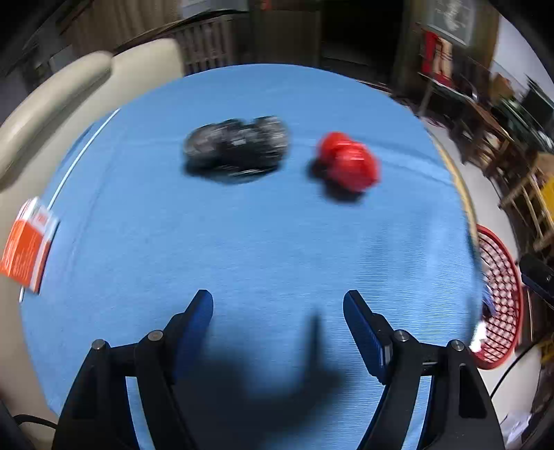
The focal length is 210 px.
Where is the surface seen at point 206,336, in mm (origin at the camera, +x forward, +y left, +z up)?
(148, 55, -78)

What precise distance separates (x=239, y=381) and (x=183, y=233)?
14.3cm

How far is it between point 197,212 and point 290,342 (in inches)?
6.00

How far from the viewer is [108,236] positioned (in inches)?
7.74

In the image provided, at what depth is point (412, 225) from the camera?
0.628ft

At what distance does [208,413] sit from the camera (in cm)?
11.5

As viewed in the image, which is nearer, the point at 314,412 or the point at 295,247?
the point at 314,412

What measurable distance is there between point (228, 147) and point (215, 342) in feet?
0.59

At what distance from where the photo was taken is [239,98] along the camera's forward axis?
344 millimetres

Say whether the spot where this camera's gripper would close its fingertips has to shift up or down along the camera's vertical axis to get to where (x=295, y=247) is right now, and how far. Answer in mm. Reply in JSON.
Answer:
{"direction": "up", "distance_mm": 26}

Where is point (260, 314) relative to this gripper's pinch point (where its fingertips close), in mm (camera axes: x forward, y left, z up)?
(26, 12, -25)

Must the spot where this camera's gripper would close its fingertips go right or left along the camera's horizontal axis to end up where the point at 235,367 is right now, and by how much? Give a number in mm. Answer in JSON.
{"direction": "left", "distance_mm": 30}

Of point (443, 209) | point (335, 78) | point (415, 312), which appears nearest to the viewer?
point (415, 312)

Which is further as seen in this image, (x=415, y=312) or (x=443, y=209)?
(x=443, y=209)

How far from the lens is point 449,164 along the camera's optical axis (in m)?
0.25

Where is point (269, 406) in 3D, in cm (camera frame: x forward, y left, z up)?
(12.0, 0.5, -12.5)

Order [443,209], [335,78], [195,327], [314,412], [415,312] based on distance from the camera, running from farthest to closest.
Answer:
[335,78]
[443,209]
[415,312]
[314,412]
[195,327]

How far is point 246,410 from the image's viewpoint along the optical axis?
0.12 metres

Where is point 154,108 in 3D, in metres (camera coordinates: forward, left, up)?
(0.368, 0.285, 0.302)

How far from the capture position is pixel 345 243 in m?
0.18

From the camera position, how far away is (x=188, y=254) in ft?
0.60

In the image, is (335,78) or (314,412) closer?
(314,412)

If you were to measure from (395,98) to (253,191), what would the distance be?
242.3cm

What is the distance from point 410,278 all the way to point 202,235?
0.20 metres

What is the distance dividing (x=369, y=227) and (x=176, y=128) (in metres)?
0.34

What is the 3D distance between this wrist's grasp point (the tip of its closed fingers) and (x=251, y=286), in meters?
0.04

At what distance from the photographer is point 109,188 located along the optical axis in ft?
0.78
